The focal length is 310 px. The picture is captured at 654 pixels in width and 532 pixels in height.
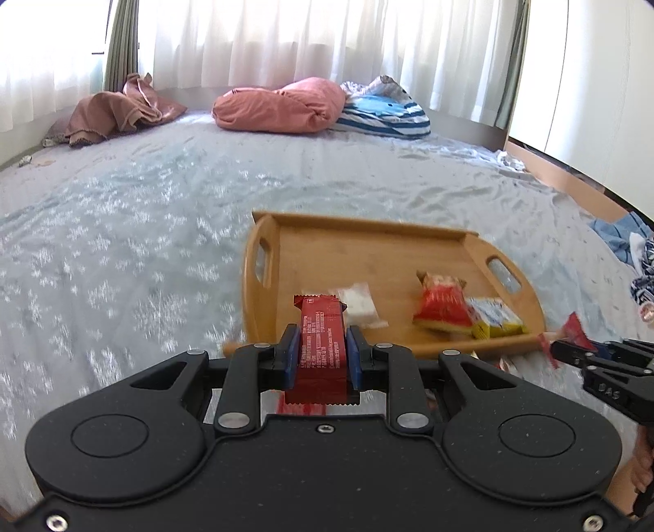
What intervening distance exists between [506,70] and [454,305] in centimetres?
189.3

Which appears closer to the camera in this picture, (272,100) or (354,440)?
(354,440)

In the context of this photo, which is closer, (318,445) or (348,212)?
(318,445)

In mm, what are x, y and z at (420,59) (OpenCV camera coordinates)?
(525, -1104, 1379)

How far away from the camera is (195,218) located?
1.350 feet

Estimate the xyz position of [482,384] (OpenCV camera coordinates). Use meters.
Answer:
(0.047, 0.038, 0.077)

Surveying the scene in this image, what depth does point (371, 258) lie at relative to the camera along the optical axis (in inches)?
15.72

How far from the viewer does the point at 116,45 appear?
39.07 inches

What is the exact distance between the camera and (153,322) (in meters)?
0.256

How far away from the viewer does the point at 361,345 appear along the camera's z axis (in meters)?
0.112

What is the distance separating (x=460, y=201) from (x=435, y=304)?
0.474 m

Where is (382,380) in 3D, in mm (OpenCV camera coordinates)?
(19, 40, 94)

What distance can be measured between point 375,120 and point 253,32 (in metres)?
0.842

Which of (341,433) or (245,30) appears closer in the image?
(341,433)

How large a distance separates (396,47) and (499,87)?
69.5cm

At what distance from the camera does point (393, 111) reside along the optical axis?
4.066 ft

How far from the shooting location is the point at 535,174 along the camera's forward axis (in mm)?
1223

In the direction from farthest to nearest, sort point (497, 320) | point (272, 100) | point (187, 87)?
point (187, 87) > point (272, 100) > point (497, 320)

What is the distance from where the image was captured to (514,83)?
4.400 feet

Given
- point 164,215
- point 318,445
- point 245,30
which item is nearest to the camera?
point 318,445

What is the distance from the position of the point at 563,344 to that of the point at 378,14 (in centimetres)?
171.9

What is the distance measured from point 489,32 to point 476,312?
186.5cm

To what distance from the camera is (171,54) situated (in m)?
1.250
